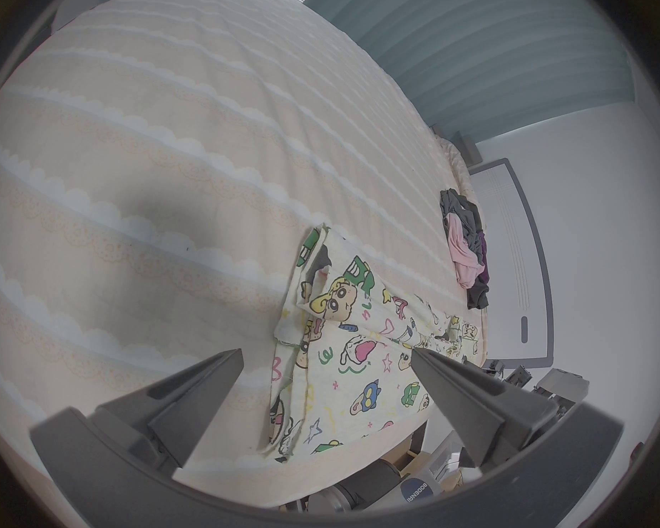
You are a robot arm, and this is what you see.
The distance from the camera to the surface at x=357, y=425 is 6.6in.
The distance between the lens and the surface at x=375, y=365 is 7.8in.
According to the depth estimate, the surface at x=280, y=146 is 6.8in from the camera.
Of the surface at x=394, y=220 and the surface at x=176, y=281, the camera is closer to the surface at x=176, y=281.
